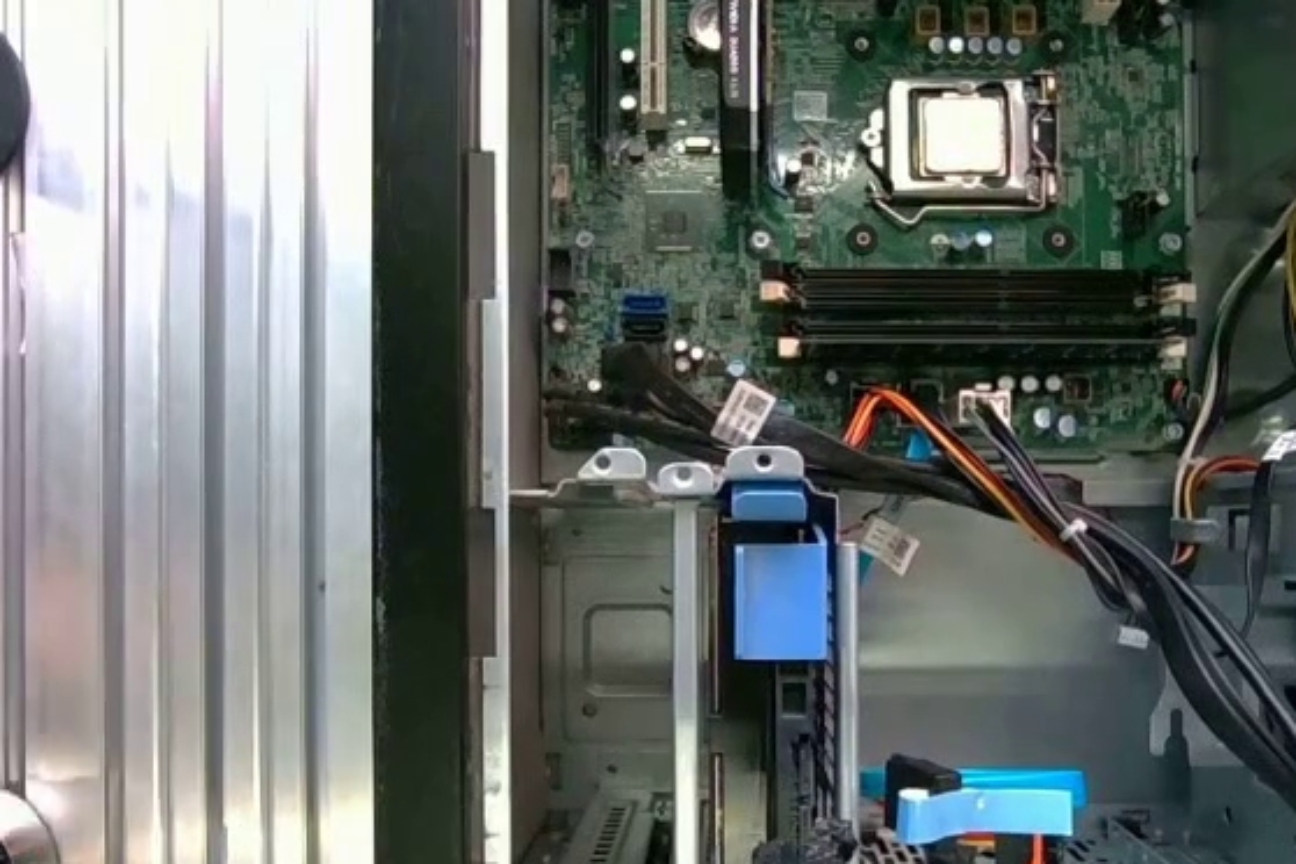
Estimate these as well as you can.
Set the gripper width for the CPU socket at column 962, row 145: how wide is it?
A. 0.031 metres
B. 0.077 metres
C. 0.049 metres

C

